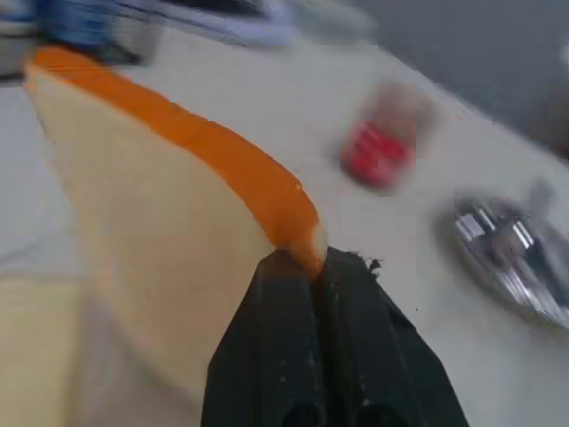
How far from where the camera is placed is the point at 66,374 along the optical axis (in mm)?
204

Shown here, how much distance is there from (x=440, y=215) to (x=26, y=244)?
1.086 feet

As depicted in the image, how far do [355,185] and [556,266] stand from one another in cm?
18.3

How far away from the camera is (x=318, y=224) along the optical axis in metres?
0.091

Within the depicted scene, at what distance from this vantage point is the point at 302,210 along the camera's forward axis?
90 mm

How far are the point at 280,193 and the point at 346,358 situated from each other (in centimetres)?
3.8

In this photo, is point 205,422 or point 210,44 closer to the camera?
point 205,422

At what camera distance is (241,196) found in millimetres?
92

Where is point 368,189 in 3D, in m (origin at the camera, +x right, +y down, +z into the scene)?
(0.074, -0.022, 0.419)

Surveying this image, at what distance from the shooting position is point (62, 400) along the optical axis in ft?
0.640

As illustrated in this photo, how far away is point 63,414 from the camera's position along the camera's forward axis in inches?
7.56

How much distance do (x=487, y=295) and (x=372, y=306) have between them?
13.02 inches

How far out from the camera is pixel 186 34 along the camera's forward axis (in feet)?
1.761

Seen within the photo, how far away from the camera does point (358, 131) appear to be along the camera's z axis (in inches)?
15.53

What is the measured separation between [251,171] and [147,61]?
0.408 meters

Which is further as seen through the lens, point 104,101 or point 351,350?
point 104,101

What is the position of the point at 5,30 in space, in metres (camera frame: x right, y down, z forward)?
(-0.237, -0.156, 0.384)

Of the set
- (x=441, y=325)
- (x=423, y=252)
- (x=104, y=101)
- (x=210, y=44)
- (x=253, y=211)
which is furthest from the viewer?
(x=210, y=44)

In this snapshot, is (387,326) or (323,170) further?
(323,170)

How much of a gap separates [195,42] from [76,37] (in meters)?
0.161

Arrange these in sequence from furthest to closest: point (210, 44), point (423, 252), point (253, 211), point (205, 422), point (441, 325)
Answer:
point (210, 44), point (423, 252), point (441, 325), point (253, 211), point (205, 422)

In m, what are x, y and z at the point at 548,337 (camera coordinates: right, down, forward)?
(0.197, 0.093, 0.355)

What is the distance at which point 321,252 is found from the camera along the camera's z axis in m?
0.084
